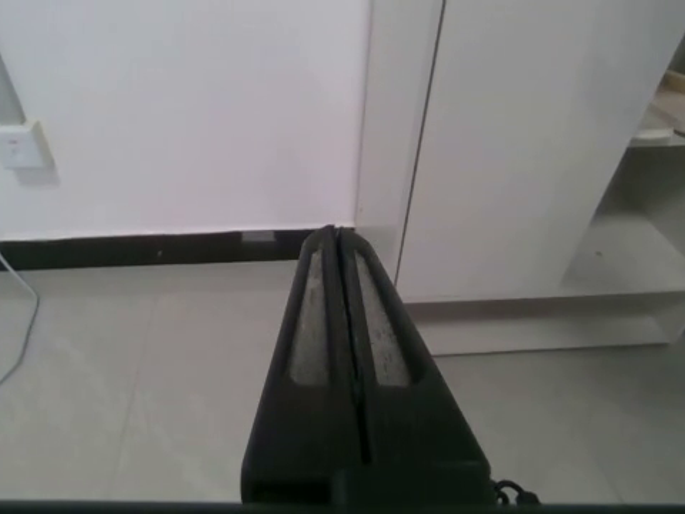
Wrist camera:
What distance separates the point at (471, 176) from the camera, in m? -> 0.540 m.
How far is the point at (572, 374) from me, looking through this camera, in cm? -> 76.6 cm.
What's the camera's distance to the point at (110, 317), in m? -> 0.762 m.
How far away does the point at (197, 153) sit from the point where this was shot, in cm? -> 74.8 cm.
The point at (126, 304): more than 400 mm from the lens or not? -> Yes.
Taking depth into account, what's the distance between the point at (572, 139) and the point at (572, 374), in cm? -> 40.4 cm.
